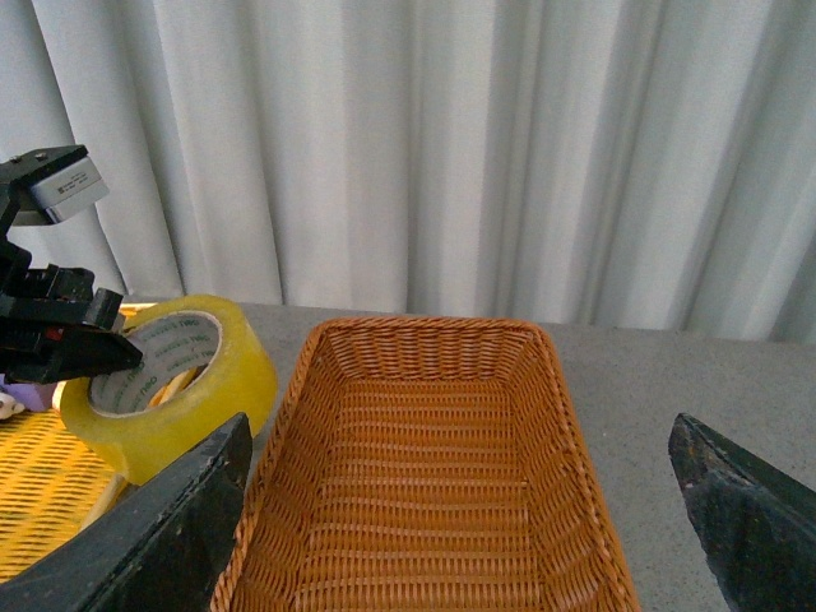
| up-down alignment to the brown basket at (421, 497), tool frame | 10 in down |
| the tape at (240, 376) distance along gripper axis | 7 in |
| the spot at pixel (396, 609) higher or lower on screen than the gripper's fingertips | lower |
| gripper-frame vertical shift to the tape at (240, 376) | 5 in down |
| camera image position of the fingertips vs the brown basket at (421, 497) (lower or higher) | higher |
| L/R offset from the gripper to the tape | 5 in left |
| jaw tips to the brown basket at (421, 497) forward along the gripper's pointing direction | 8 in |
